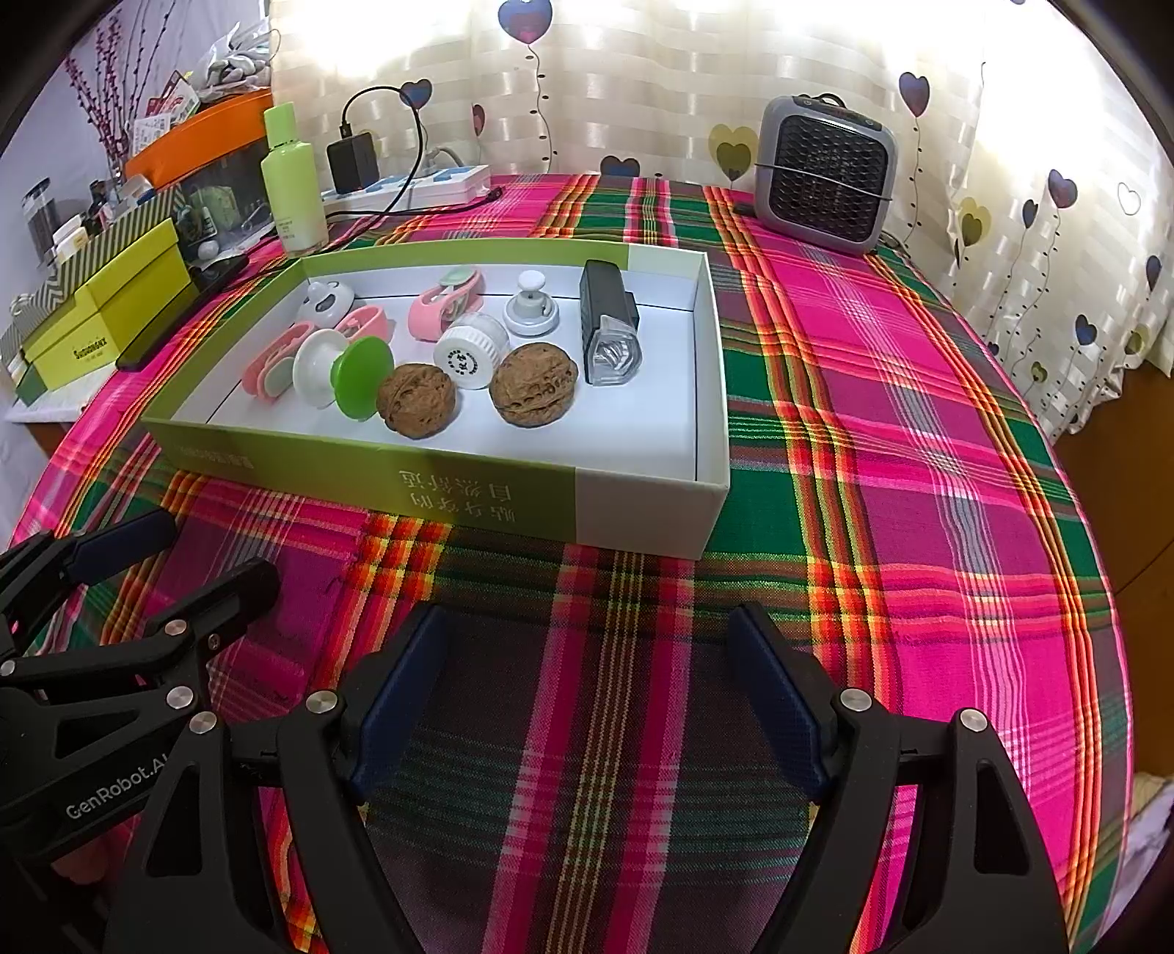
[request] Of the dark walnut at pixel (532, 389) and the grey heater, which lies nearer to the camera?
[reply] The dark walnut.
[request] Distance from the dark walnut at pixel (532, 389) to the green bottle at pixel (291, 177)? Round it. Say it as you would aloud.
[reply] Thirty-four centimetres.
[request] How wide does the dark walnut at pixel (532, 389) measure? Round it. Say it as you would aloud.
[reply] Three centimetres.
